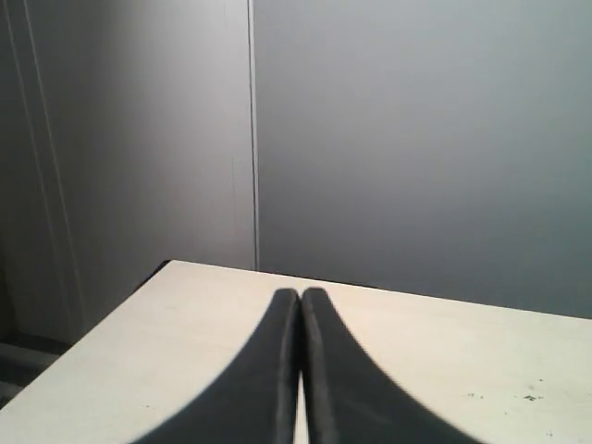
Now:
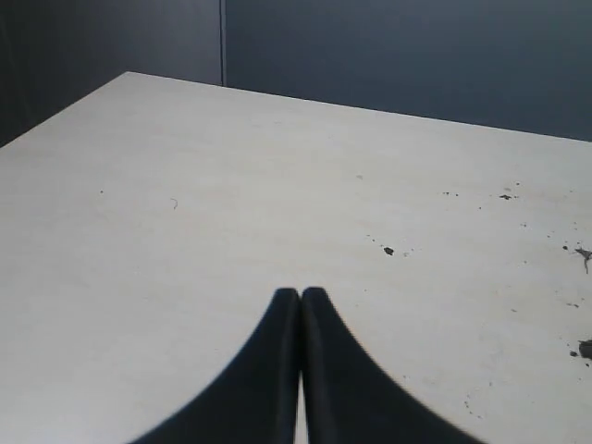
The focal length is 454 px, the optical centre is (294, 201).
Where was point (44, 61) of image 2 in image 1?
[95, 237]
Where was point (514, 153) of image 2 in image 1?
[534, 340]
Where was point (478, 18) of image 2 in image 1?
[484, 199]
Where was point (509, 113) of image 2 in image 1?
[527, 279]
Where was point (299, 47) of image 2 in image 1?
[322, 222]
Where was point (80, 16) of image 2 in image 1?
[130, 201]
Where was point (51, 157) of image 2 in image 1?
[101, 366]
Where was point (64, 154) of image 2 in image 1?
[113, 361]
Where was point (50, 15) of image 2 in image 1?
[104, 200]
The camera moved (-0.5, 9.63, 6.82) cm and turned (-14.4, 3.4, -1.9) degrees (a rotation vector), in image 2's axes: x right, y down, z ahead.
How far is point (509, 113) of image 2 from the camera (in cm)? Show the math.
In image 1: (527, 279)
Lens distortion: small
Without the rotation = (527, 279) rotated by (14.4, -3.4, 1.9) degrees = (490, 170)
Parallax in y = 170 − 113 = 57 px
Pixels from centre = 170 − 201 = -31 px
Depth = (focal length × move down − pixels from centre × move ahead) ÷ parallax = (454 × 9.63 − (-31) × 6.82) ÷ 57 = (4372.02 − (-211.42)) ÷ 57 = 4583.44 ÷ 57 = 80.4 cm
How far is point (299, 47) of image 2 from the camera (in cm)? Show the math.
In image 1: (322, 222)
Lens distortion: small
Without the rotation = (322, 222) rotated by (14.4, -3.4, 1.9) degrees = (296, 107)
Parallax in y = 107 − 47 = 60 px
Pixels from centre = 107 − 201 = -94 px
Depth = (focal length × move down − pixels from centre × move ahead) ÷ parallax = (454 × 9.63 − (-94) × 6.82) ÷ 60 = (4372.02 − (-641.08)) ÷ 60 = 5013.1 ÷ 60 = 83.6 cm
